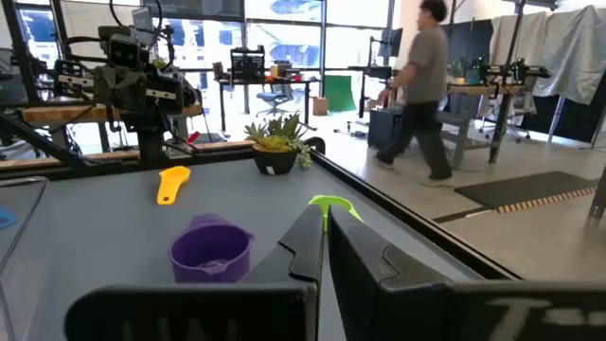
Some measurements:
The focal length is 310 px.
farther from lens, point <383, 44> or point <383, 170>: point <383, 44>
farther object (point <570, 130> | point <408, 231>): point <570, 130>
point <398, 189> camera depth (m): 2.45
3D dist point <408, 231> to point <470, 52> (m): 3.80
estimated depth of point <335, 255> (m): 0.09
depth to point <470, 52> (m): 3.45
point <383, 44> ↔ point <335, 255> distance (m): 4.29
